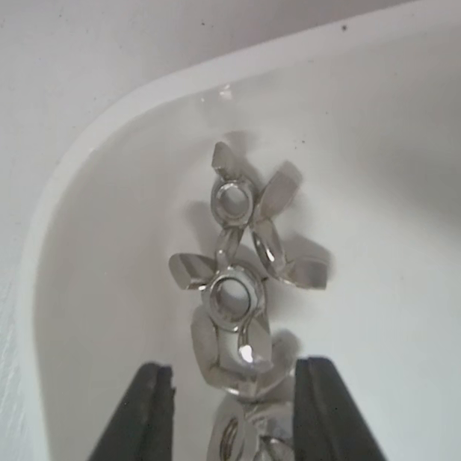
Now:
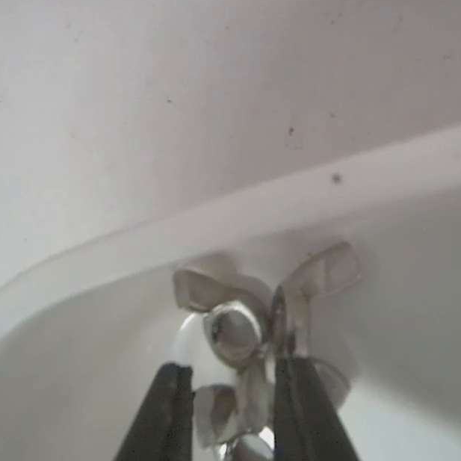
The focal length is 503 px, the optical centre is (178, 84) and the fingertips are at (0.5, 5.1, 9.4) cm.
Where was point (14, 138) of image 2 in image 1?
[69, 46]
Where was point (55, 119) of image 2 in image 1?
[106, 33]
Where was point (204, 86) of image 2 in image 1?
[231, 13]
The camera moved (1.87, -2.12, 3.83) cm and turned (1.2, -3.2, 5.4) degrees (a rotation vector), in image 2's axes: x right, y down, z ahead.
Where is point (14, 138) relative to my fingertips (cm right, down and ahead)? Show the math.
Match in image 1: (69, 46)
Lens distortion: small
With the camera's turn undone = (69, 46) rotated by (-1.2, 3.2, -5.4) degrees = (96, 66)
Shift in x = 96 - 14 = 82 px
Pixels from centre = 96 - 178 = -82 px
Depth = (focal length · move right - pixels from centre · move ahead) / shift = (503 · 1.87 - (-82) · 3.83) / 82 = (940.61 - (-314.06)) / 82 = 1254.67 / 82 = 15.3 cm
Right of the camera = (x - centre x) · depth / focal length = (14 - 178) · 15.3 / 503 = -5.0 cm
Down from the camera = (y - centre y) · depth / focal length = (138 - 84) · 15.3 / 503 = 1.6 cm
Offset = (right, down, depth) - fingertips = (-5.0, 1.6, 15.3) - (0.5, 5.1, 9.4) = (-5.5, -3.5, 5.9) cm
Between the fingers? no
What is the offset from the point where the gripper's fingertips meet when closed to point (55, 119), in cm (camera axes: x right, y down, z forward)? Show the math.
Match in image 1: (106, 33)
Lens distortion: small
With the camera's turn undone = (106, 33) rotated by (-1.2, 3.2, -5.4) degrees = (131, 50)
Shift in x = 131 - 55 = 76 px
Pixels from centre = 131 - 178 = -47 px
Depth = (focal length · move right - pixels from centre · move ahead) / shift = (503 · 1.87 - (-47) · 3.83) / 76 = (940.61 - (-180.01)) / 76 = 1120.62 / 76 = 14.7 cm
Right of the camera = (x - centre x) · depth / focal length = (55 - 178) · 14.7 / 503 = -3.6 cm
Down from the camera = (y - centre y) · depth / focal length = (119 - 84) · 14.7 / 503 = 1.0 cm
Offset = (right, down, depth) - fingertips = (-3.6, 1.0, 14.7) - (0.5, 5.1, 9.4) = (-4.1, -4.1, 5.3) cm
Between the fingers? no
